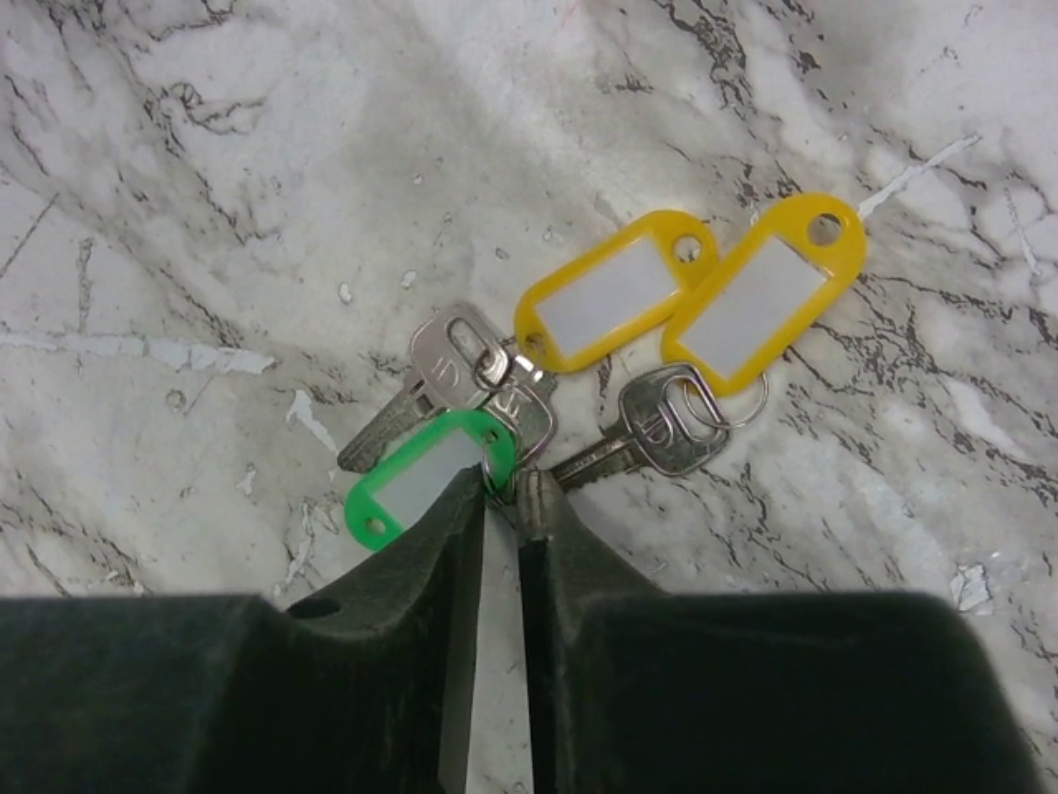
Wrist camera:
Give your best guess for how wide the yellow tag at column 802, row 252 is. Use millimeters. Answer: 22
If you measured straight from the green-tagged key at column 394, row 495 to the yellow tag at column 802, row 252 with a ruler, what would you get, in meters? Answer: 0.105
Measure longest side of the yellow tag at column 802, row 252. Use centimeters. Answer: 4.3
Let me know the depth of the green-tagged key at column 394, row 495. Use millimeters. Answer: 157
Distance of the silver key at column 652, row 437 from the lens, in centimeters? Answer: 14.6
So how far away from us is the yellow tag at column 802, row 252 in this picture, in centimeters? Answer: 12.8
